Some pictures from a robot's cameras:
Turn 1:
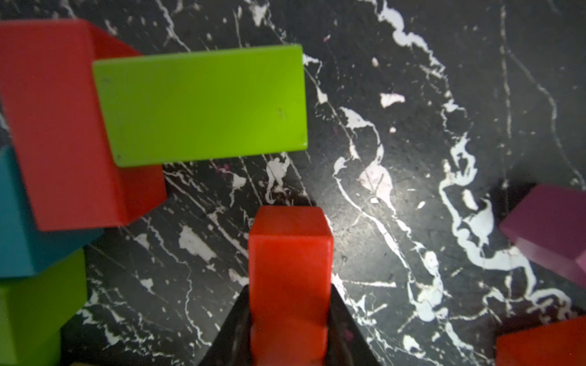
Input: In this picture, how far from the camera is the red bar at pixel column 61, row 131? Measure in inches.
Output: approx. 2 inches
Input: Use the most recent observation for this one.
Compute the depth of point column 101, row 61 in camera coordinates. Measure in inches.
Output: approx. 2 inches
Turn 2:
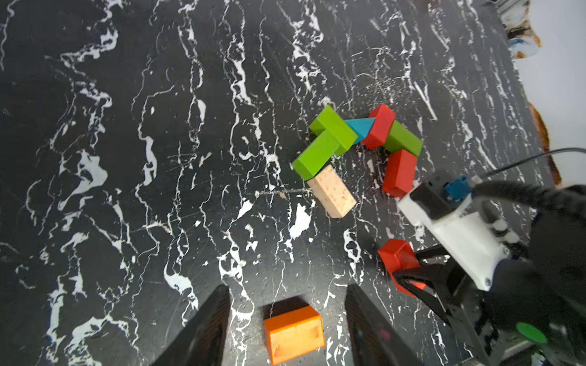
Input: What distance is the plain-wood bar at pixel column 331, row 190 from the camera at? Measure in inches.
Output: approx. 10 inches
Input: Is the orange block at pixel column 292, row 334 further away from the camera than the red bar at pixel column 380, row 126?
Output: no
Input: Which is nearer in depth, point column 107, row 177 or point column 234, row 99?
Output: point column 107, row 177
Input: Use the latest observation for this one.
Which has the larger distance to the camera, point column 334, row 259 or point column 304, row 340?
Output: point column 334, row 259
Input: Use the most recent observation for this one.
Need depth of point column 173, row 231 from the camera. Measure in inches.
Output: approx. 9 inches
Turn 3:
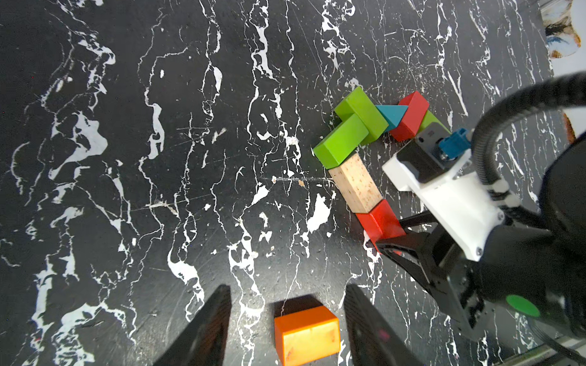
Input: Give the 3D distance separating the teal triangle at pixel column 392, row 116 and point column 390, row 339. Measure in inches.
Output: approx. 10 inches
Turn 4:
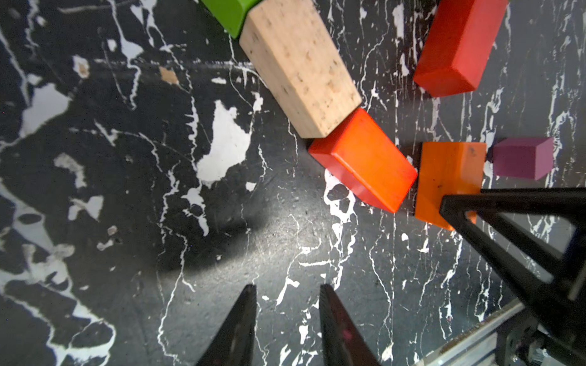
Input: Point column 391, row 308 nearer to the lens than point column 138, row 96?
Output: no
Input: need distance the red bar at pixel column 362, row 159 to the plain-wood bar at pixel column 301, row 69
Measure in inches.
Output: approx. 2 inches
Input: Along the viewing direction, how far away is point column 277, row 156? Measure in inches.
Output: approx. 5 inches
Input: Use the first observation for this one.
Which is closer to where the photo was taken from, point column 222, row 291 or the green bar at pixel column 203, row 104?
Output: the green bar at pixel column 203, row 104
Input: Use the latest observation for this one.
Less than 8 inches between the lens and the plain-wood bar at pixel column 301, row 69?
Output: yes
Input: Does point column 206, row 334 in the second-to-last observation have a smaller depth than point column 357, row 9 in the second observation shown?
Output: yes
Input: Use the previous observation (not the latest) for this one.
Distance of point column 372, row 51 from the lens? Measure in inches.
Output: approx. 12 inches
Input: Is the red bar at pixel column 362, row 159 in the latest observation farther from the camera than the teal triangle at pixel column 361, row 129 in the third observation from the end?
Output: no
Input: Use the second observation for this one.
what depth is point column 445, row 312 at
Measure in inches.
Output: approx. 7 inches
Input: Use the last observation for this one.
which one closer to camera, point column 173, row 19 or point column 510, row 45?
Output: point column 173, row 19
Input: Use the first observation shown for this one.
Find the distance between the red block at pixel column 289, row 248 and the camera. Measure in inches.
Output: approx. 3 inches
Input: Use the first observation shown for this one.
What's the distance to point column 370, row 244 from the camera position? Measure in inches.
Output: approx. 4 inches
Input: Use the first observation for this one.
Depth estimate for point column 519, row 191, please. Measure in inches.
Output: approx. 4 inches
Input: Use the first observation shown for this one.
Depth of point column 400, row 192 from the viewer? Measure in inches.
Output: approx. 4 inches
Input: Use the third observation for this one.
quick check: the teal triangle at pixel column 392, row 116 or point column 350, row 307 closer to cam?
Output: point column 350, row 307
